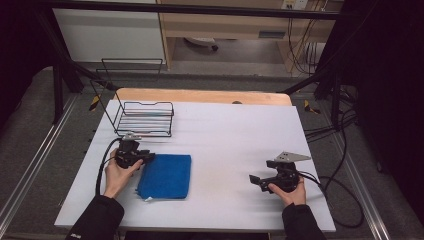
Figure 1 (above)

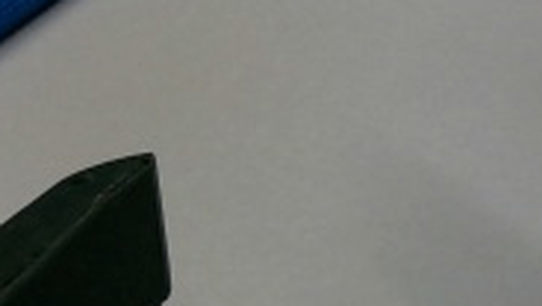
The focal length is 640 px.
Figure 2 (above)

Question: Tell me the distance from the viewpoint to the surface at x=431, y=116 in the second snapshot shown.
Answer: Approximately 168 millimetres.

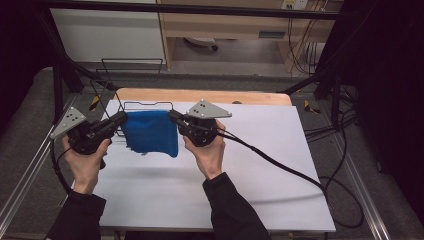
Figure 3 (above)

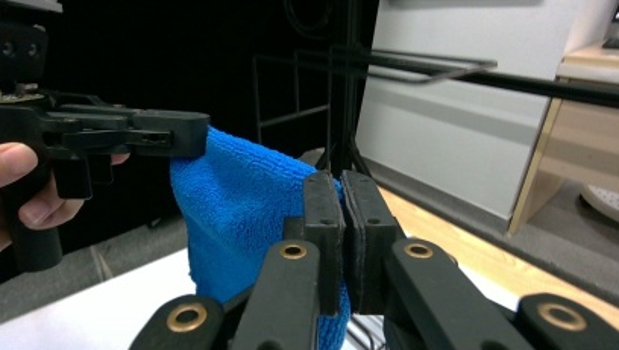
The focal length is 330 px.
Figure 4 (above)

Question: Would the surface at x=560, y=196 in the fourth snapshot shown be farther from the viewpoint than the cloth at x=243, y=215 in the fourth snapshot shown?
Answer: Yes.

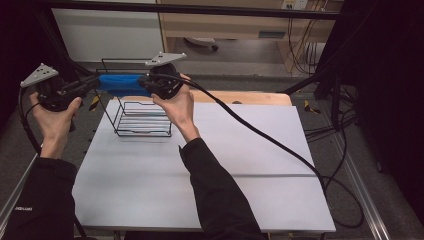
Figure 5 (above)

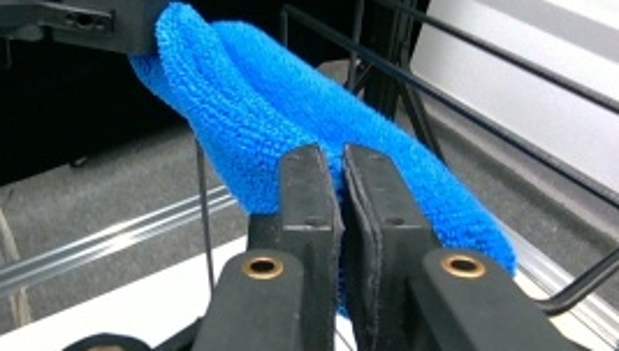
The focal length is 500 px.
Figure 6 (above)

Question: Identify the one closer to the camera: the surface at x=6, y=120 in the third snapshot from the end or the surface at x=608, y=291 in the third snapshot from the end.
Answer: The surface at x=6, y=120 in the third snapshot from the end.

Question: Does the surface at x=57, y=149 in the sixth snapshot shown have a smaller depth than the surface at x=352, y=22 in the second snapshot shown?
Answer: No.

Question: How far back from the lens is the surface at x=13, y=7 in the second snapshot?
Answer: Approximately 265 millimetres.

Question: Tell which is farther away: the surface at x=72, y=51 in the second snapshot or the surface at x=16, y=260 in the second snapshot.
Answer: The surface at x=72, y=51 in the second snapshot.

